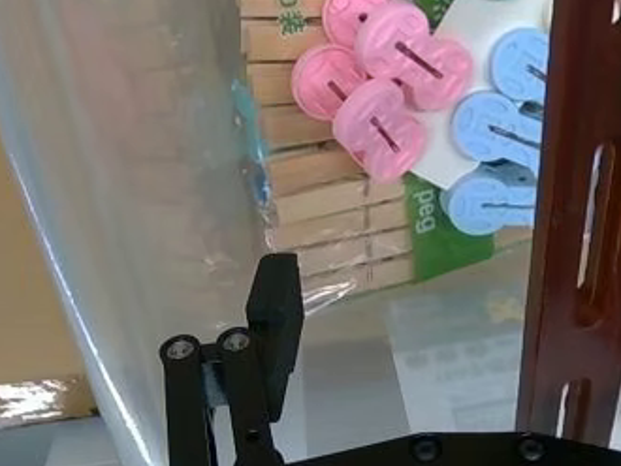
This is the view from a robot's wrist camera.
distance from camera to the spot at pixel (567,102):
10.3 cm
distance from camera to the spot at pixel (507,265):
30.1 cm
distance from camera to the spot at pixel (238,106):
25.5 cm
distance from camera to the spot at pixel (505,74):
24.1 cm
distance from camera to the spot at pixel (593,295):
13.3 cm
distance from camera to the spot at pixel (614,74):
10.0 cm
